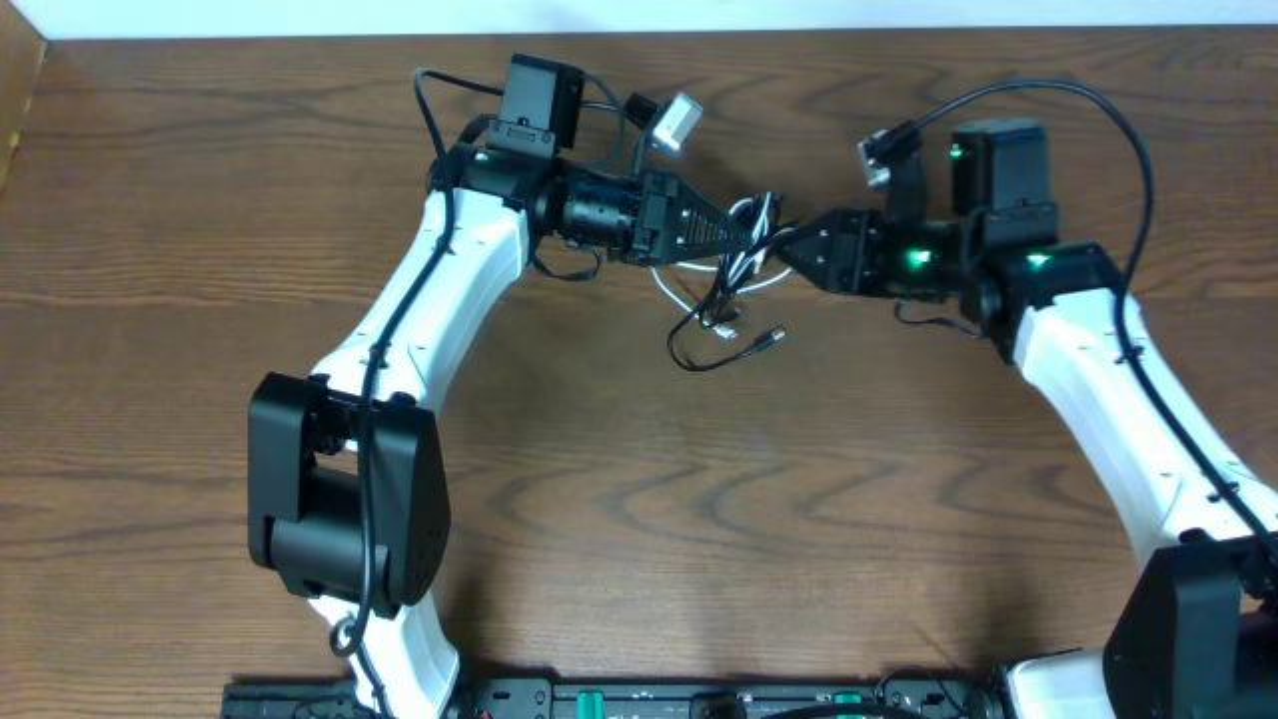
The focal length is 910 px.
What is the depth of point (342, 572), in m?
0.489
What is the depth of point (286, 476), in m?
0.473
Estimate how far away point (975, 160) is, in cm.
62.1
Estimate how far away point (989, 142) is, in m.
0.603
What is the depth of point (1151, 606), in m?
0.437
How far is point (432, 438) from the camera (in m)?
0.472
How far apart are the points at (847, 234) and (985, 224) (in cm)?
11.7
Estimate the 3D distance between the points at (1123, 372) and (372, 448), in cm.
40.5
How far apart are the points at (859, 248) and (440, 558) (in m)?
0.379
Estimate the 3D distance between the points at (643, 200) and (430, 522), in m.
0.291
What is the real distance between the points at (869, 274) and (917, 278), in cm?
3.6
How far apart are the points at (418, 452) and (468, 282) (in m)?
0.126
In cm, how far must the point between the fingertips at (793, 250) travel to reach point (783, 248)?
2.5
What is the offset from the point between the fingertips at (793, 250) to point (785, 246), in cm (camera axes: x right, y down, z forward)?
-1.1, -0.1, -2.4
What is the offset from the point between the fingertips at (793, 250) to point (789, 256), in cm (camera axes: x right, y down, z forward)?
-0.8, 0.8, -2.8
